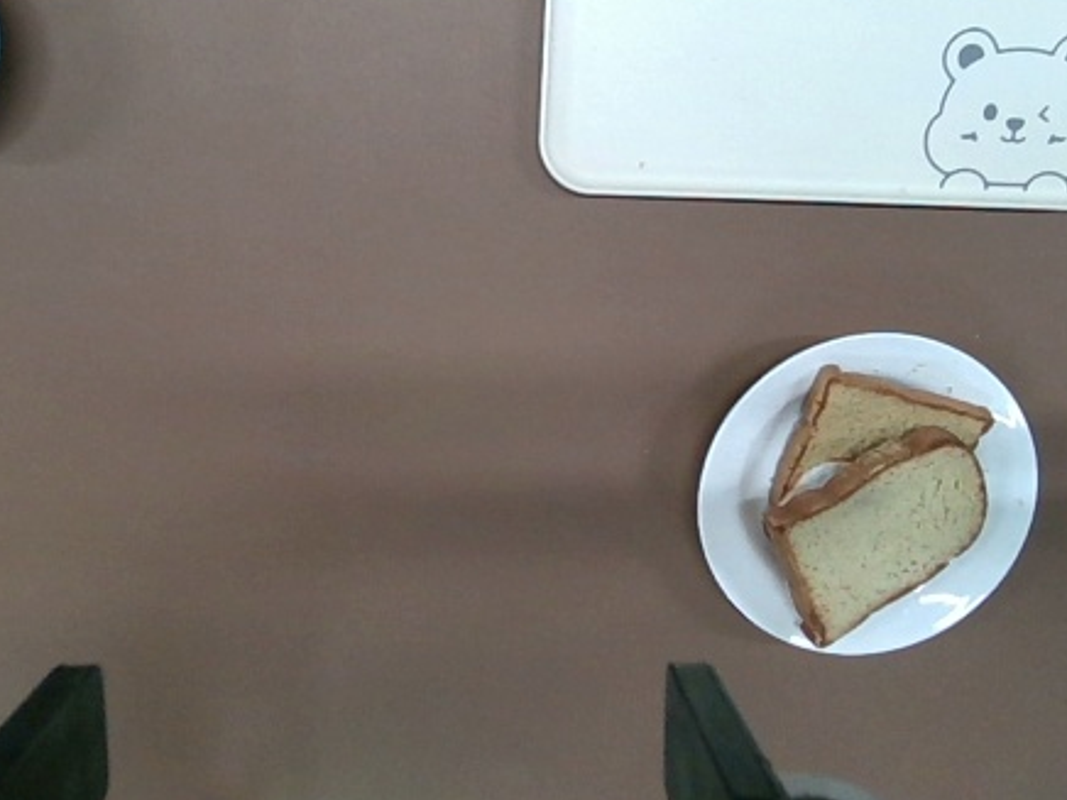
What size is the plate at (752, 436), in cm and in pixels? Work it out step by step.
Actual size ≈ 22.1 cm
Edge pixels: (698, 494), (1036, 494)
Apparent size = 1036 − 698 = 338 px
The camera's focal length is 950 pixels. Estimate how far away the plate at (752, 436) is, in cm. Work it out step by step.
Distance from the camera = focal length × actual size ÷ apparent size = 950 × 22.1 ÷ 338 = 62.1 cm
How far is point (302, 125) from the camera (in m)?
0.595
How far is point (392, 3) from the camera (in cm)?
58.1
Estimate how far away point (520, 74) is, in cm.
59.0
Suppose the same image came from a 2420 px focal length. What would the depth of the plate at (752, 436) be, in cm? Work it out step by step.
Distance from the camera = focal length × actual size ÷ apparent size = 2420 × 22.1 ÷ 338 = 158.2 cm
